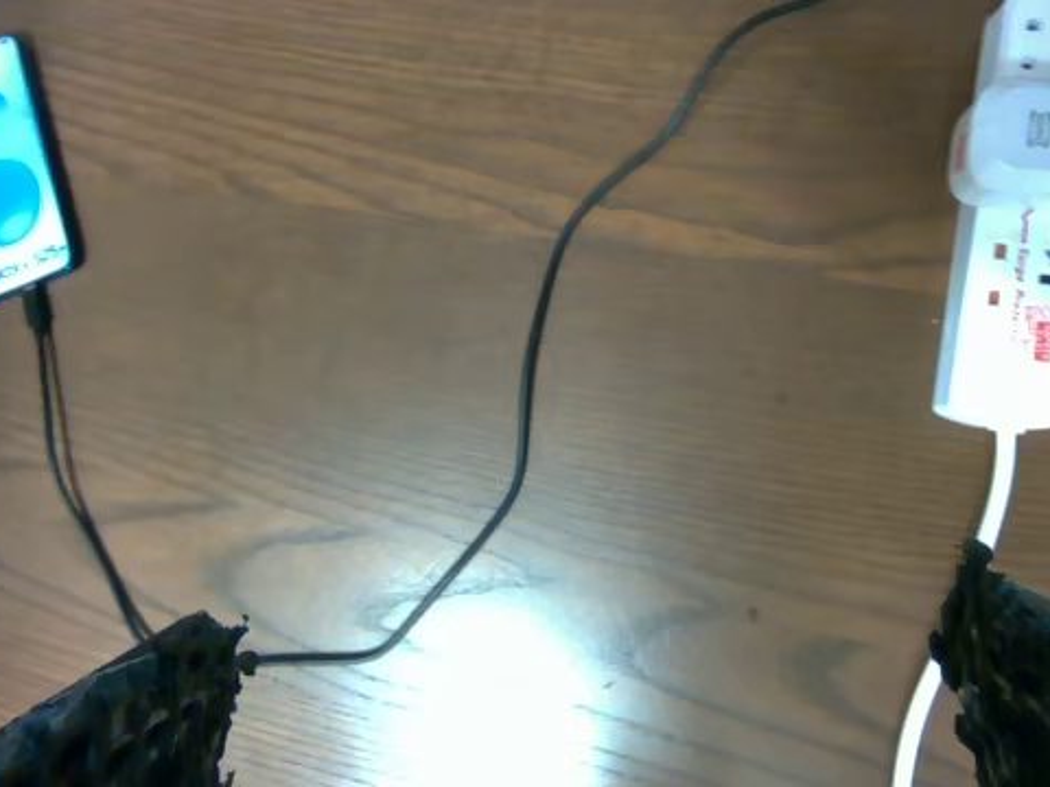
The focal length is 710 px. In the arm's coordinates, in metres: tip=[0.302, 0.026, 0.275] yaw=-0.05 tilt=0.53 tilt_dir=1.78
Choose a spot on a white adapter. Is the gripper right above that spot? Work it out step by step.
White adapter: at (1042, 173)
Going straight down, the gripper lands at: (639, 502)
Offset right in the picture ≈ 0.173 m
Offset up in the picture ≈ 0.146 m
Picture right, in the arm's axes = (cos(yaw), sin(yaw)) = (cos(-0.05), sin(-0.05)) = (0.999, -0.050)
Picture up, in the arm's axes = (-sin(yaw), cos(yaw)) = (0.050, 0.999)
Move = offset right × picture right + offset up × picture up = 0.173 × (0.999, -0.050) + 0.146 × (0.050, 0.999) = (0.180, 0.137) m
Goal = tip + move = (0.302, 0.026) + (0.180, 0.137) = (0.482, 0.163) m
Length of the move = √(0.180² + 0.137²) = 0.226 m
Lined up (within 0.02 m)? 0.226 ≥ 0.02, so no
